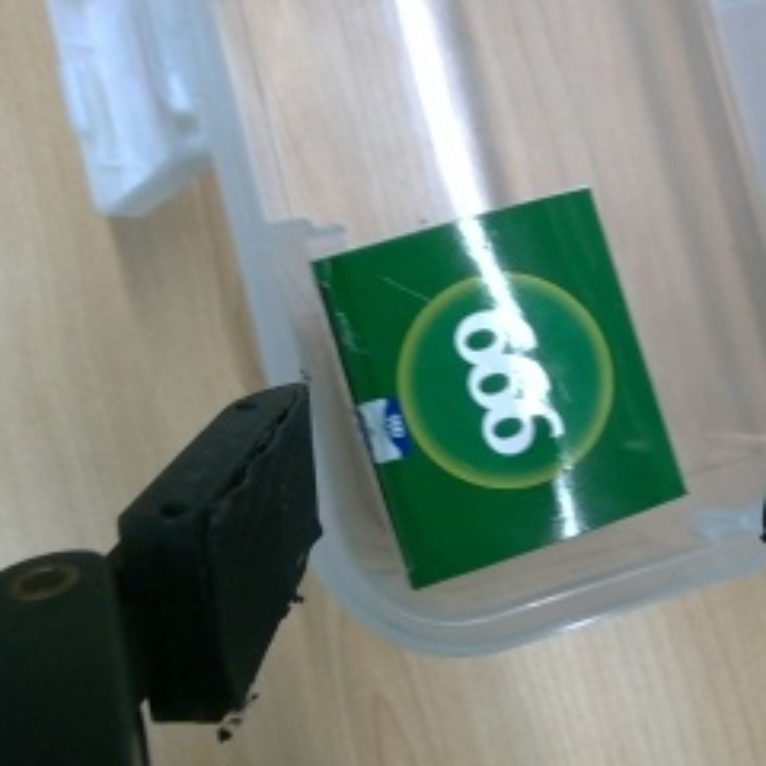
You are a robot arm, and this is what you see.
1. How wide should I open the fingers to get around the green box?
I'd say 7.1 cm.
